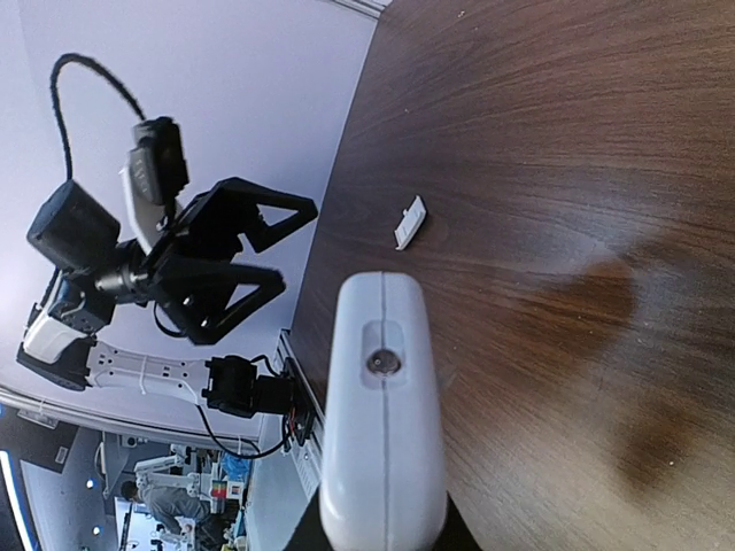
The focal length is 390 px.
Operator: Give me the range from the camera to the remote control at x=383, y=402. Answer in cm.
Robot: Around 6.6 cm.
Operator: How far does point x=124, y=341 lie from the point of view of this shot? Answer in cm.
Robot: Point x=124, y=341 sits about 68.1 cm away.
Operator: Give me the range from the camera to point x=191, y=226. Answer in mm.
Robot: Roughly 252 mm.
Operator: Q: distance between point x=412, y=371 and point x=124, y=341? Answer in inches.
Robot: That's roughly 31.8 in.
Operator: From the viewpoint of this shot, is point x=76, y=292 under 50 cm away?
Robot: Yep
